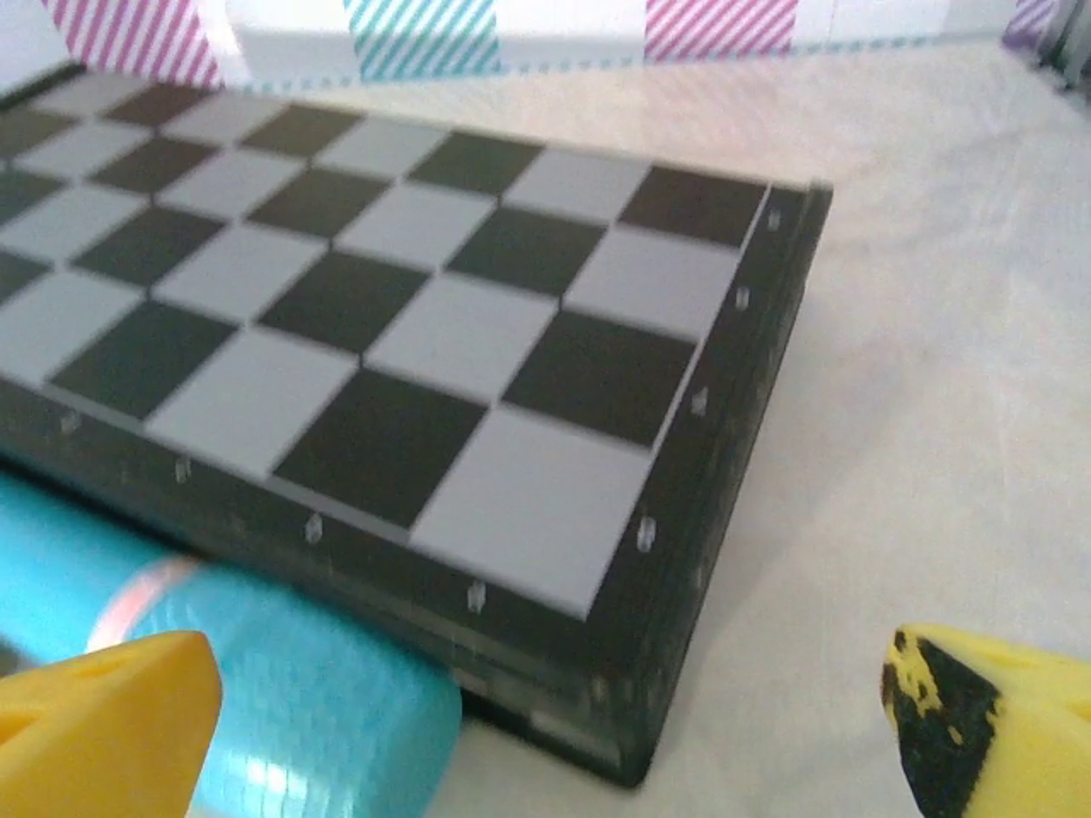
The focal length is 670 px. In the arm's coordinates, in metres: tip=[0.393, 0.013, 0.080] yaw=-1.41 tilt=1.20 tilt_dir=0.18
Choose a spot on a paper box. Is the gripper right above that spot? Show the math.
Paper box: pixel (259, 43)
Spot straight below the gripper: (556, 734)
Error right in the image: about -0.173 m
Error up in the image: about 0.398 m
Image right, in the arm's axes = (cos(yaw), sin(yaw)) = (cos(-1.41), sin(-1.41)) = (0.160, -0.987)
Image up, in the arm's axes = (-sin(yaw), cos(yaw)) = (0.987, 0.160)
Move = error right * image right + error up * image up = -0.173 * (0.160, -0.987) + 0.398 * (0.987, 0.160) = (0.365, 0.234) m
Goal = tip + move = (0.393, 0.013) + (0.365, 0.234) = (0.758, 0.247) m
Length of the move = sqrt(0.365^2 + 0.234^2) = 0.434 m
Lined up (within 0.02 m)? 0.434 >= 0.02, so no
